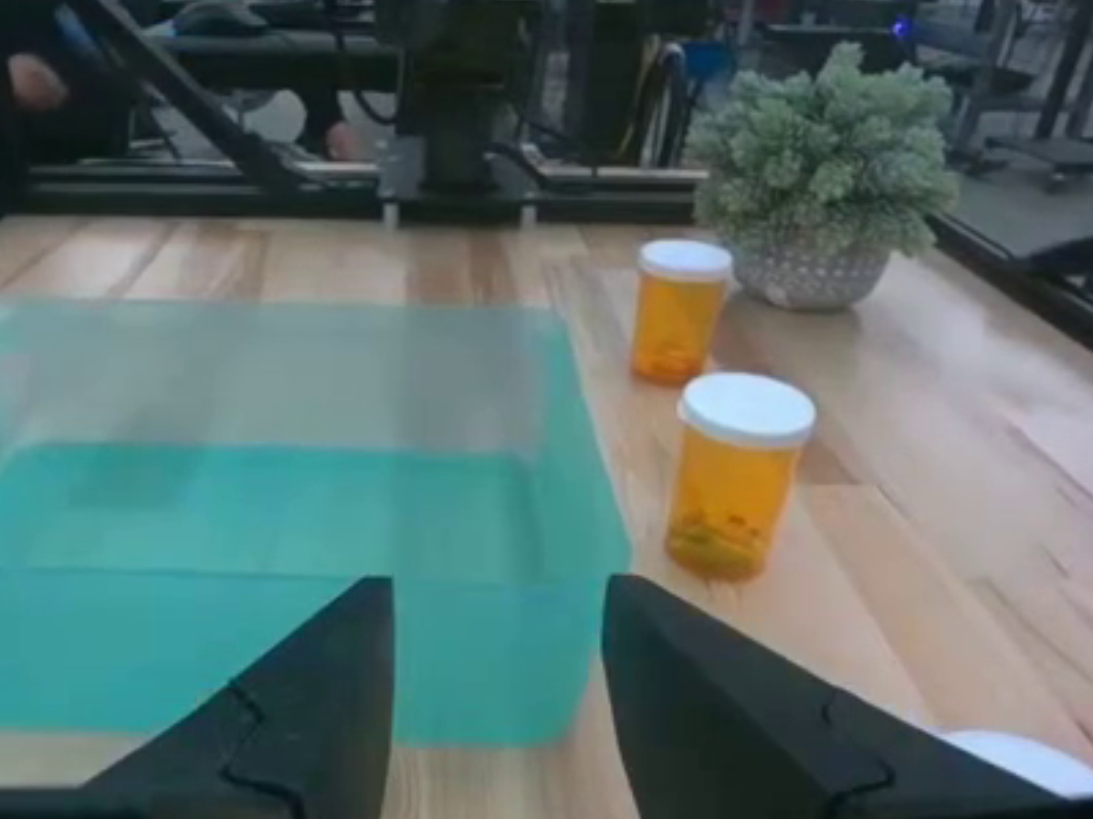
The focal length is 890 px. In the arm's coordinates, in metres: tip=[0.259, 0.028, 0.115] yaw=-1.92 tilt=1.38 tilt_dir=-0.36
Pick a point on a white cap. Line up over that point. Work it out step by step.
White cap: pixel (746, 409)
Where the gripper would land: below the picture
Gap right in the picture ≈ 0.107 m
Gap up in the picture ≈ 0.187 m
Picture right, in the arm's axes = (cos(yaw), sin(yaw)) = (cos(-1.92), sin(-1.92)) = (-0.342, -0.940)
Picture up, in the arm's axes = (-sin(yaw), cos(yaw)) = (0.940, -0.342)
Move = gap right × picture right + gap up × picture up = 0.107 × (-0.342, -0.940) + 0.187 × (0.940, -0.342) = (0.139, -0.165) m
Target = tip + move = (0.259, 0.028) + (0.139, -0.165) = (0.398, -0.137) m
Length of the move = √(0.139² + (-0.165)²) = 0.216 m
Already lined up (within 0.02 m)? 0.216 ≥ 0.02, so no
